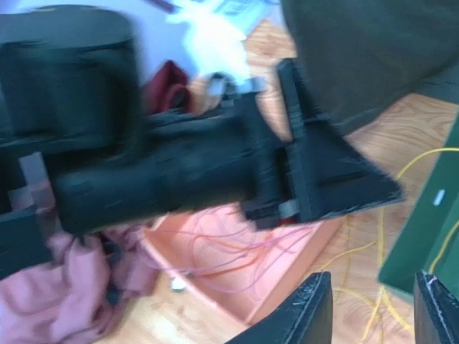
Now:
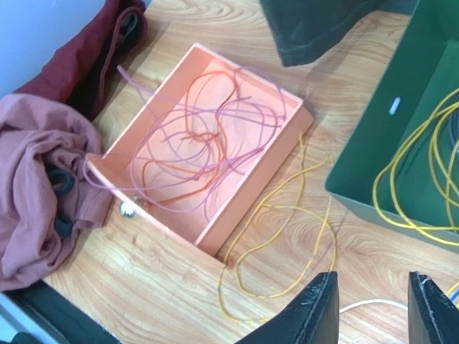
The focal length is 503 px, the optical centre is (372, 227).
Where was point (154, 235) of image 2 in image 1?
[201, 309]
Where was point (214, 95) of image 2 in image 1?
hidden
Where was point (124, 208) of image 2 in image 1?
[175, 283]
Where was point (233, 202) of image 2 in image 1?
[282, 281]
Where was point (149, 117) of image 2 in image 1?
hidden
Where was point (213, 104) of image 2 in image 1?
hidden
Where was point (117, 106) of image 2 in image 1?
hidden
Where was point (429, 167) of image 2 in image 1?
out of view
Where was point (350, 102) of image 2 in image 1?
hidden
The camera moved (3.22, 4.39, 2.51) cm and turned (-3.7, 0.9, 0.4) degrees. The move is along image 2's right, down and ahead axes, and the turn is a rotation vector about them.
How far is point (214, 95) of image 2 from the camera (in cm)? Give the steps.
Match in image 1: hidden, so can't triangulate
Estimated depth ≈ 54.1 cm
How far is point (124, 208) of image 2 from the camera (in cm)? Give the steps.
Match in image 1: (175, 283)
Lens distortion: small
With the camera's turn undone = (175, 283) rotated by (3.7, -0.9, -0.4) degrees = (167, 252)
Disparity in y = 252 - 208 = 44 px
Pixels from centre = 252 - 227 = 25 px
Depth = (focal length * move down - pixels from centre * move ahead) / disparity = (503 * 4.39 - 25 * 2.51) / 44 = (2208.17 - 62.75) / 44 = 2145.42 / 44 = 48.8 cm
